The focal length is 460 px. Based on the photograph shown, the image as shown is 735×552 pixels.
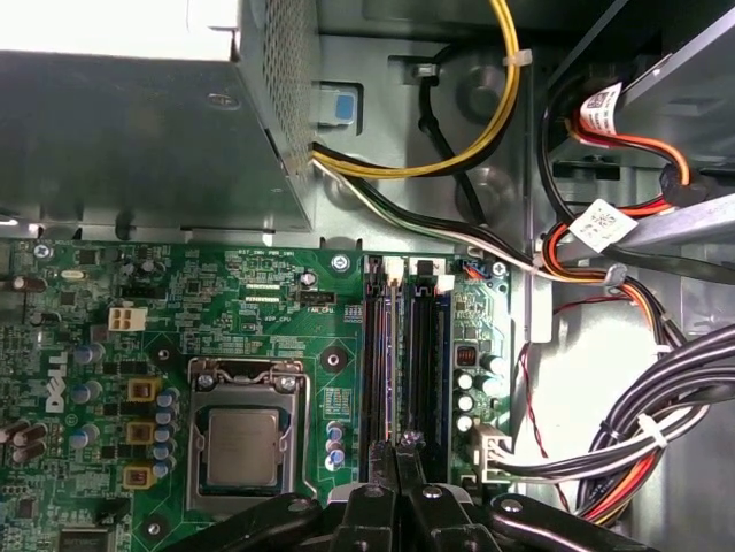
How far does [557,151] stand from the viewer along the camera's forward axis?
208 mm

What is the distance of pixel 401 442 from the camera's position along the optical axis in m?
0.198

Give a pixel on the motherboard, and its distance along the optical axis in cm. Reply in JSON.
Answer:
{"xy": [288, 299], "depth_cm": 20.6}

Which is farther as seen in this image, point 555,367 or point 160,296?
point 555,367

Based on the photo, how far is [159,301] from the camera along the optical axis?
0.667ft

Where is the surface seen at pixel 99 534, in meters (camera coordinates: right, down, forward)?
(-0.115, 0.109, 0.194)

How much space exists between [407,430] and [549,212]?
123 millimetres

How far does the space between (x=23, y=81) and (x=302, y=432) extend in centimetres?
16.3

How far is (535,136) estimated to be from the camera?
22.2 cm

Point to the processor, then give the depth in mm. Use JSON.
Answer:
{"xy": [244, 442], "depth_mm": 195}

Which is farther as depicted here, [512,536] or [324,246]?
[324,246]

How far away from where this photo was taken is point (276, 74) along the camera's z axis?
10.2 centimetres

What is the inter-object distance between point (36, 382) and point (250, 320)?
98 millimetres

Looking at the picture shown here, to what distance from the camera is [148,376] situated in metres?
0.198

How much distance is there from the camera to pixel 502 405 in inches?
7.92

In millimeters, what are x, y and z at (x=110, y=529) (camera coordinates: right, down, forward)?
(-111, 107, 195)

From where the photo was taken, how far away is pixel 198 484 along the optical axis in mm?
194

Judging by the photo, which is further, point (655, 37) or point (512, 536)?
point (655, 37)

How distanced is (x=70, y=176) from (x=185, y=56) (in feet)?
0.289
